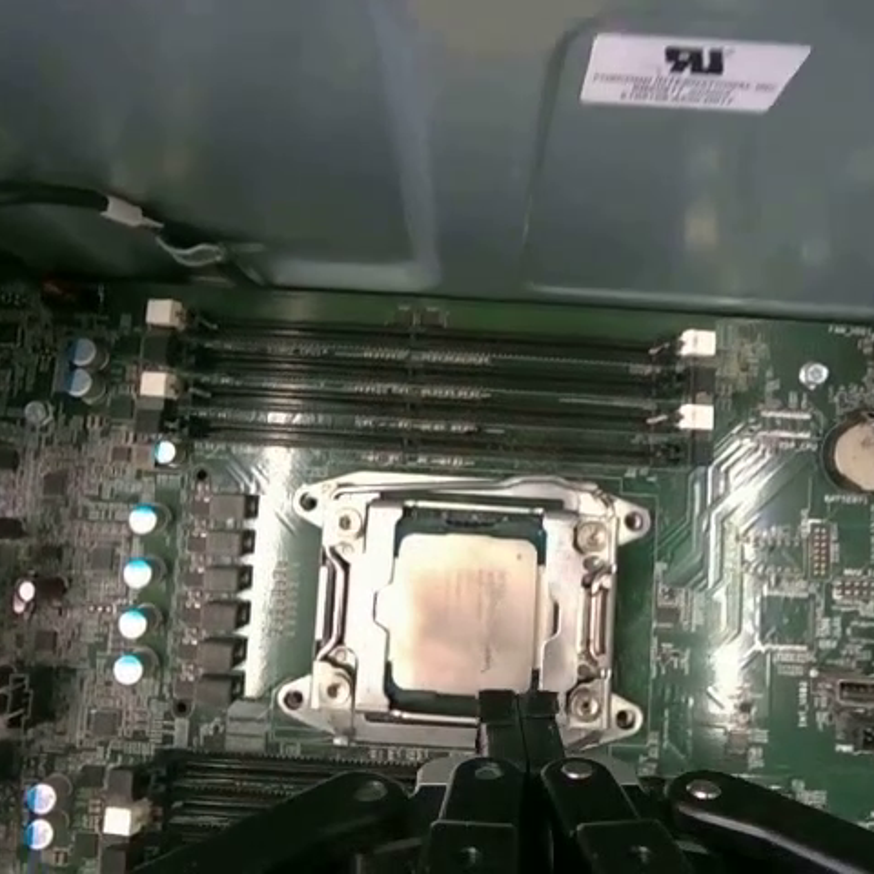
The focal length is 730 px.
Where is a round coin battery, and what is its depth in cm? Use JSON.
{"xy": [865, 452], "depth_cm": 20.5}
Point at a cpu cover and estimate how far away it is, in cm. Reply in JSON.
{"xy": [354, 599], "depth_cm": 20.1}
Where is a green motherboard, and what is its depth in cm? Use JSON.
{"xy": [783, 547], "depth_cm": 20.9}
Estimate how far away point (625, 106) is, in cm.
11.5
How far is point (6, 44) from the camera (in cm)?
11.3
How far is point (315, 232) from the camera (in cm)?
18.4
